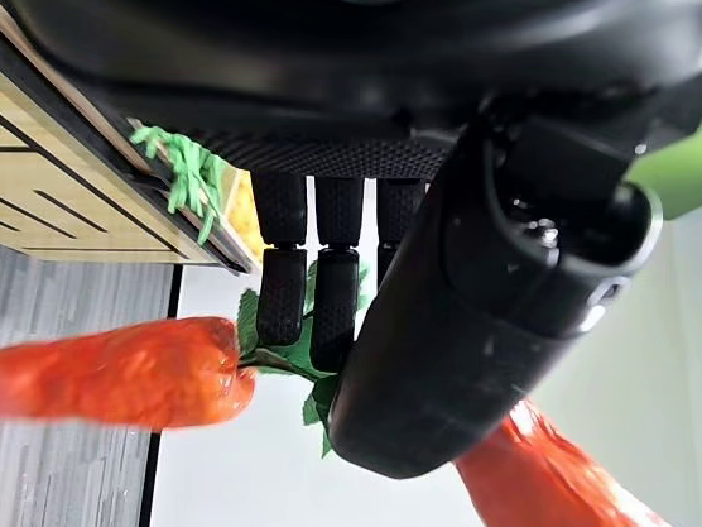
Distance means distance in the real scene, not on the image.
(1) How much is the distance from the spot at pixel column 568, row 225 to the spot at pixel column 513, row 509?
Solution: ~9.4 centimeters.
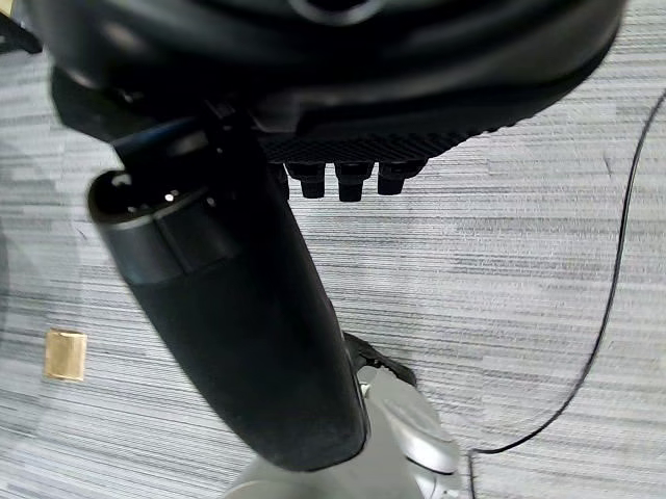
(2) How much is the distance from the spot at pixel column 287, row 270 to the spot at pixel column 31, row 431?
Solution: ~108.6 centimeters.
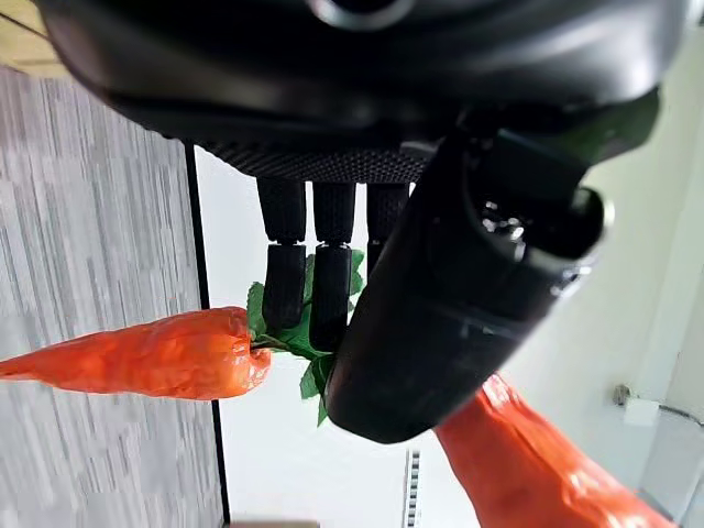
(3) How much is the distance from the spot at pixel column 514, row 174 to the spot at pixel column 367, row 314?
Solution: ~4.1 centimeters.
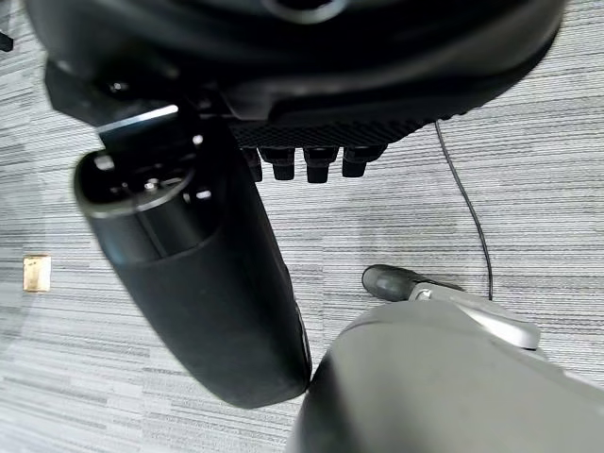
(4) How much is the distance from the spot at pixel column 502, row 126 to the spot at pixel column 564, row 364?
Solution: ~46.2 centimeters.
